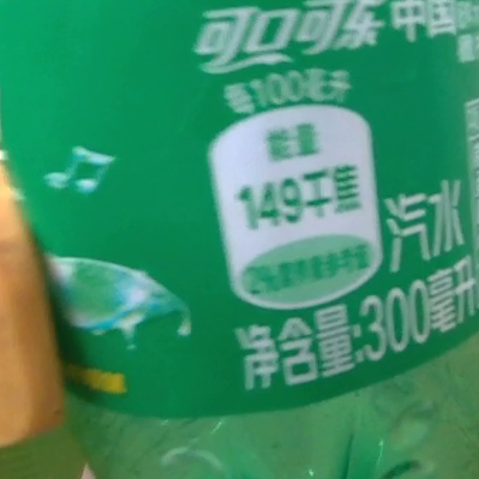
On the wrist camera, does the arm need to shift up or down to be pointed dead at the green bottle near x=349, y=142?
Direction: up.
